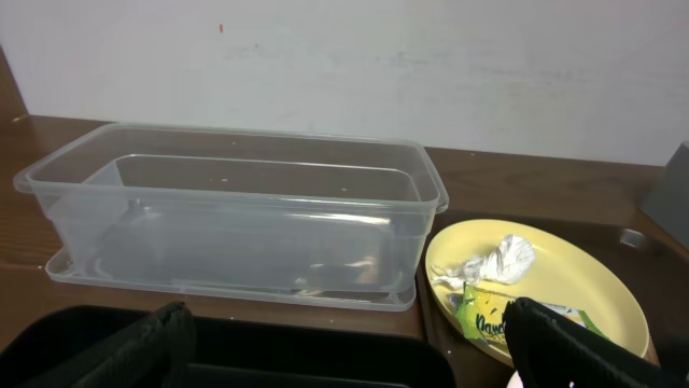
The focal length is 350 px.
<question>Which horizontal direction does the plate located at (560,271) take toward the tub located at (231,217) in this image, right or left?</question>
<answer>left</answer>
<question>is the tub located at (231,217) too wide for a gripper opening of 9.6 cm?</question>
<answer>Yes.</answer>
